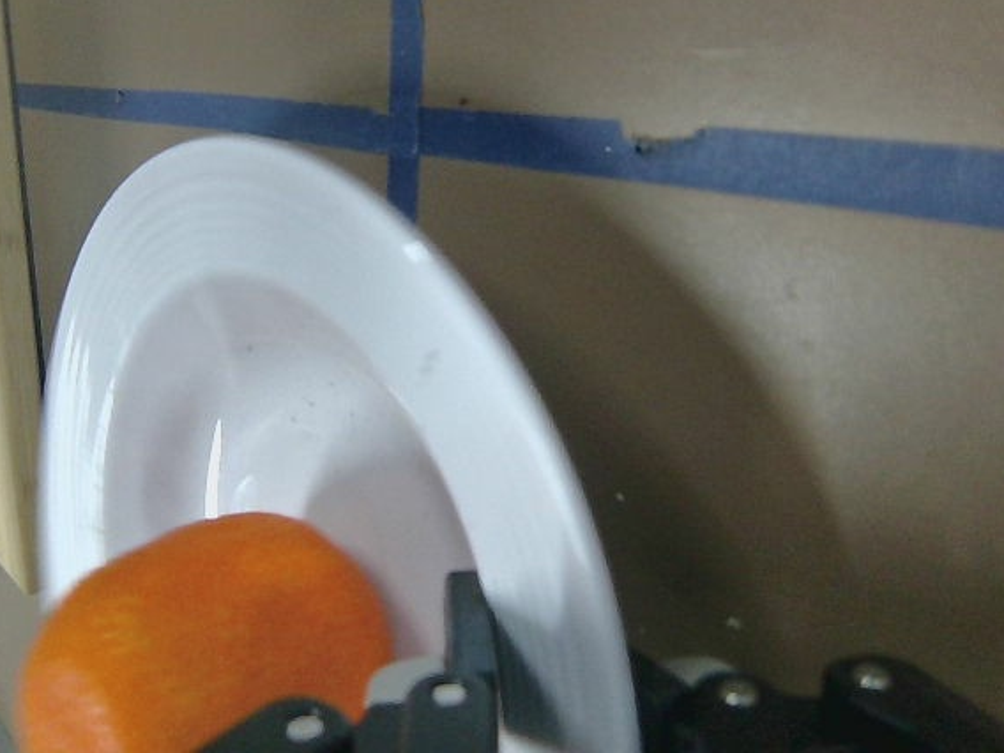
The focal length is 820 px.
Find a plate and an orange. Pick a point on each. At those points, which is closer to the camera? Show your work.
Plate: at (273, 347), depth ≈ 19.8 cm
Orange: at (241, 612), depth ≈ 17.1 cm
Depths: 17.1 < 19.8
Closer to the camera: orange
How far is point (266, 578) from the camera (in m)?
0.179
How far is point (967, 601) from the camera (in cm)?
11.4
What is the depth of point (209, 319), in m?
0.202
